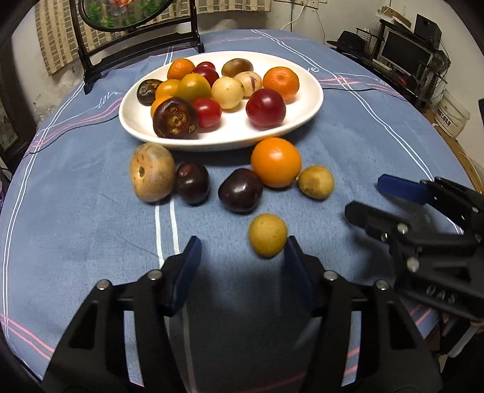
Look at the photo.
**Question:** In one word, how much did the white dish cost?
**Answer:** Unknown

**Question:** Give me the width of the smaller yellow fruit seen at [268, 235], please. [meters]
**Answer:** The real width of the smaller yellow fruit seen at [268, 235] is roughly 0.024 m.

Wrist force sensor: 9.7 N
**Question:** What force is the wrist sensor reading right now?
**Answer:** The wrist force sensor reads 9.7 N.

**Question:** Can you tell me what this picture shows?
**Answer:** Black gripper fingers are near a small yellowish round fruit on a blue cloth, with more round fruits scattered nearby and piled on a white oval dish.

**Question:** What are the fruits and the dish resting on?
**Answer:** They are on a table covered with a blue striped cloth.

